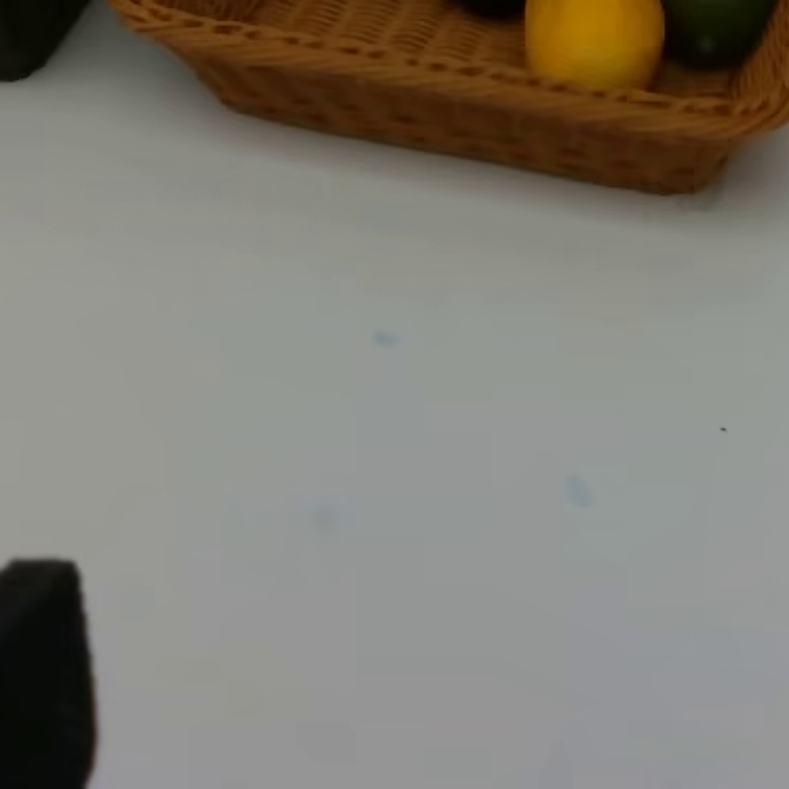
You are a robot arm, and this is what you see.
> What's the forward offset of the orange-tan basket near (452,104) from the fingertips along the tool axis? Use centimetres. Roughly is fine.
43 centimetres
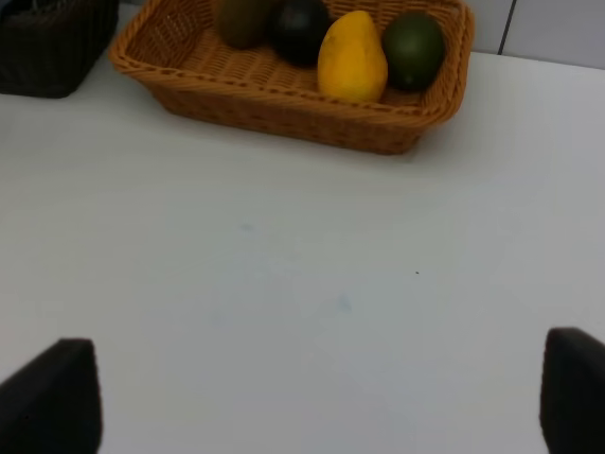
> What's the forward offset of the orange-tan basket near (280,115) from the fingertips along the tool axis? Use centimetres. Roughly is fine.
44 centimetres
